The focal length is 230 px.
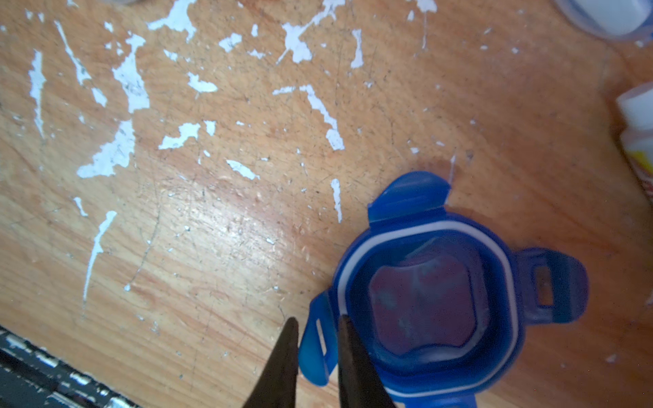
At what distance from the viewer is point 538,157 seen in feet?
0.325

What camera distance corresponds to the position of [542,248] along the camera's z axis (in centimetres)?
10.3

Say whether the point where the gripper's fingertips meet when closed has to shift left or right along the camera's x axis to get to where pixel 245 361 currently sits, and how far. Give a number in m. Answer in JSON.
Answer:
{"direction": "left", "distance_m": 0.039}

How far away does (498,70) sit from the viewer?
9.7 cm

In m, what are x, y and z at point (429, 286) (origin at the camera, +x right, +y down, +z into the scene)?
(0.052, 0.038, 0.107)

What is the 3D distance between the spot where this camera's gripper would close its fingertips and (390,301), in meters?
0.036

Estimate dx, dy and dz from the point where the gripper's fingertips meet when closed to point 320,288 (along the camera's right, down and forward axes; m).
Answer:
(0.000, -0.010, 0.017)

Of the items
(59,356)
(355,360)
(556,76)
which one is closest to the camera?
(355,360)

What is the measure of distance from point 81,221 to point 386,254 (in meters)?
0.152

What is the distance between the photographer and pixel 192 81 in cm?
10.5

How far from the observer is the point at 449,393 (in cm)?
10.3

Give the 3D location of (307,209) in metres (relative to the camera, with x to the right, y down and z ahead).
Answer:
(-0.006, 0.005, 0.108)

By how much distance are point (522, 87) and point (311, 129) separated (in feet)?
0.300

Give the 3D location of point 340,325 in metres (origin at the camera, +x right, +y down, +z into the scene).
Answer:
(0.008, 0.046, 0.088)

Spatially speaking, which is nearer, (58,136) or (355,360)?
(355,360)

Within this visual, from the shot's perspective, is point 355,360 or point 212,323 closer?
point 355,360

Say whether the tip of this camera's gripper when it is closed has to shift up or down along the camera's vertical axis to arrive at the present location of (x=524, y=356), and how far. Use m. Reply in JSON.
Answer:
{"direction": "down", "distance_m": 0.020}

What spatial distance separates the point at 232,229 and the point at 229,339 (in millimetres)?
54

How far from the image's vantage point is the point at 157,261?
0.115m

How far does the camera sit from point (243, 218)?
0.110 meters

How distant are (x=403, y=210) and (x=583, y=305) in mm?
90

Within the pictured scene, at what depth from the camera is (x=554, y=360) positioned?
0.109 metres

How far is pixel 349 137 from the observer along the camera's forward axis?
0.338 feet

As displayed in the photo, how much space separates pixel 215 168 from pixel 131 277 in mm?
70

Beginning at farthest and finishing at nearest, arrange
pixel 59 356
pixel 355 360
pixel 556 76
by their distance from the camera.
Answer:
pixel 59 356 → pixel 556 76 → pixel 355 360

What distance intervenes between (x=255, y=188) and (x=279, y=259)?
34 mm
